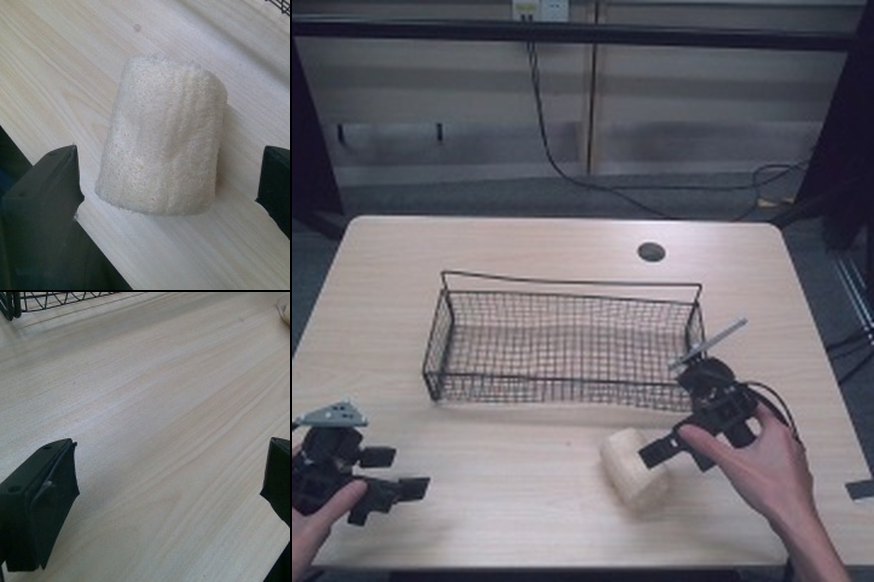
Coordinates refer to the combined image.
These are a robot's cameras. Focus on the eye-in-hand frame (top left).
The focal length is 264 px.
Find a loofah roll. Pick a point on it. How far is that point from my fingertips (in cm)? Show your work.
Where the fingertips would meet: at (166, 160), depth ≈ 11.2 cm
Loofah roll: at (164, 135), depth ≈ 12.6 cm
Ahead = object depth − fingertip depth = 12.6 − 11.2 = 1.4 cm
Right of the fingertips ≈ 0.0 cm
Down from the fingertips ≈ -1.1 cm
Distance = √(ahead² + right² + down²) = √(1.4² + 0.0² + (-1.1)²) = 1.8 cm
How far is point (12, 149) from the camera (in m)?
0.388
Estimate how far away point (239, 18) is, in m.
0.168
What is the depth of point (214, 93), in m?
0.131
